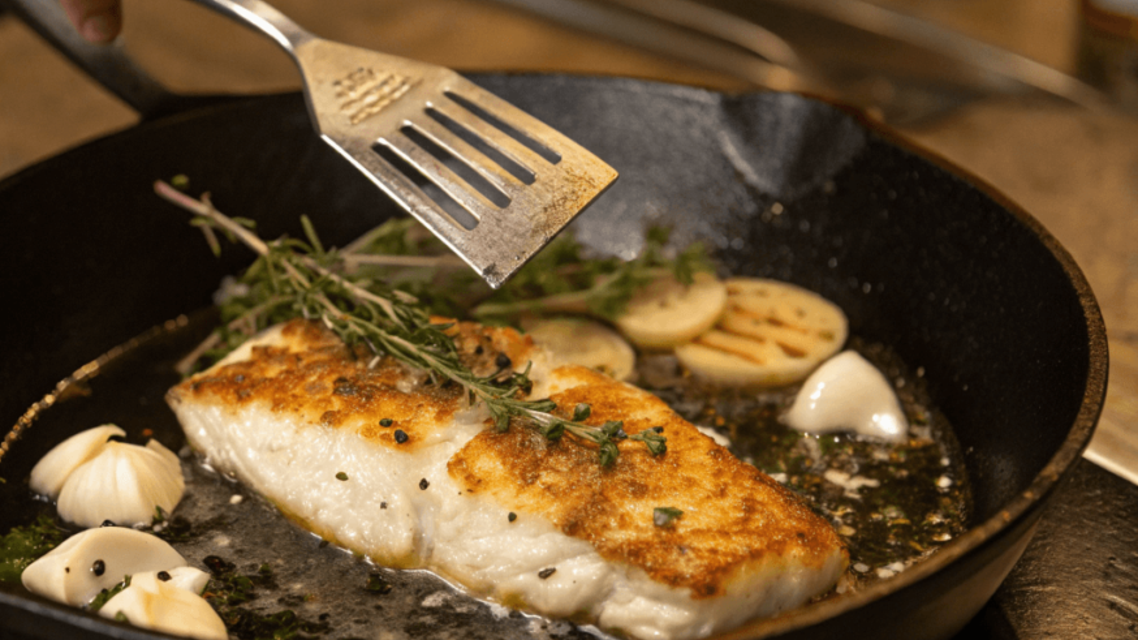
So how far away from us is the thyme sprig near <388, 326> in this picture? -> About 42.4 centimeters
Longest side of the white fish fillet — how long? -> About 14.7 centimeters
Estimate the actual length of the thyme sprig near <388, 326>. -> About 13.5 centimeters
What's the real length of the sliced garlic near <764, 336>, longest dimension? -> About 4.3 centimeters
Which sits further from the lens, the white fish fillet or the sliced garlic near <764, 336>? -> The sliced garlic
